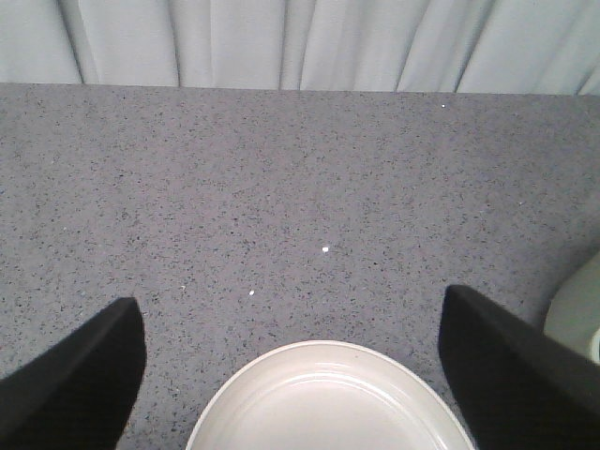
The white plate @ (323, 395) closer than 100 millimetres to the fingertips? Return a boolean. false
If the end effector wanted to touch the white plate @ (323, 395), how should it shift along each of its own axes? right: 29 millimetres, down: 188 millimetres, forward: 169 millimetres
